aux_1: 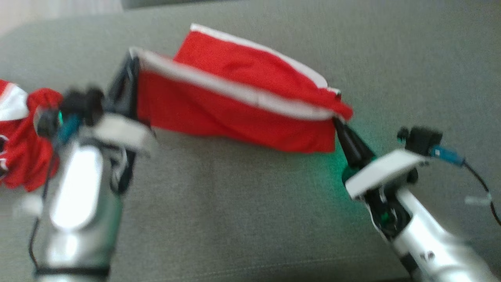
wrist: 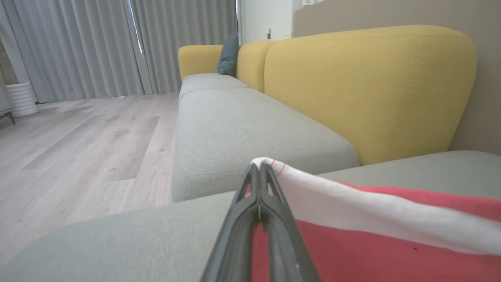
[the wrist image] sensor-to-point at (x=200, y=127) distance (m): 0.7
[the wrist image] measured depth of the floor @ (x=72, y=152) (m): 1.4
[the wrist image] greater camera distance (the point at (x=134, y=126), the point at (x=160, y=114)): point at (x=160, y=114)
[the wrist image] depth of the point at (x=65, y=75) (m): 3.0
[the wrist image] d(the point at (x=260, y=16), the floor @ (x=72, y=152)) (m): 2.2
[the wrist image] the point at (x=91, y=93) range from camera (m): 3.1
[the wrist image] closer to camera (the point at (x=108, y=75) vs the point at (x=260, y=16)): point at (x=260, y=16)
